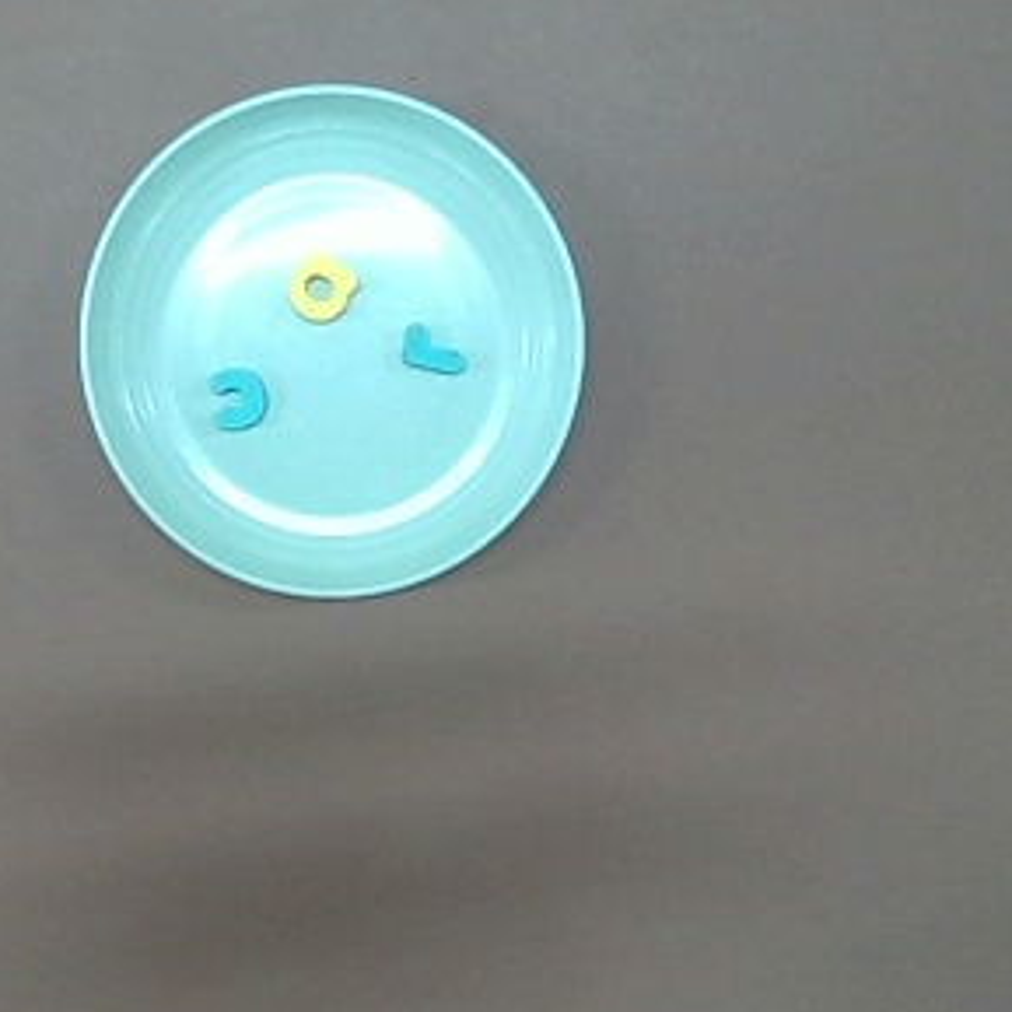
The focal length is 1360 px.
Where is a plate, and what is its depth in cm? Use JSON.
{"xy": [330, 334], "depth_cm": 54.9}
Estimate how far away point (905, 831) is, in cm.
59.3
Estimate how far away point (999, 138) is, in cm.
54.0
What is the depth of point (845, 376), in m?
0.558
